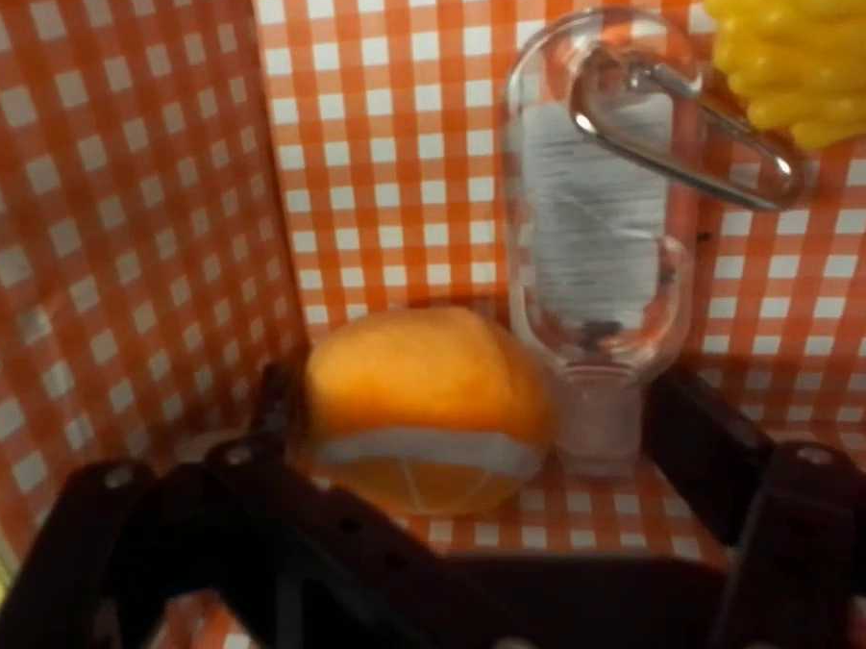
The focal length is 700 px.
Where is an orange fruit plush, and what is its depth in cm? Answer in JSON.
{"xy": [425, 379], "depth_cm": 15.0}
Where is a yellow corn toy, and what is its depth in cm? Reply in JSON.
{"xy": [833, 49], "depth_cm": 11.0}
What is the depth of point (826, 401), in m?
0.169
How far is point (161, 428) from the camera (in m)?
0.140
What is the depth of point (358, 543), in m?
0.089
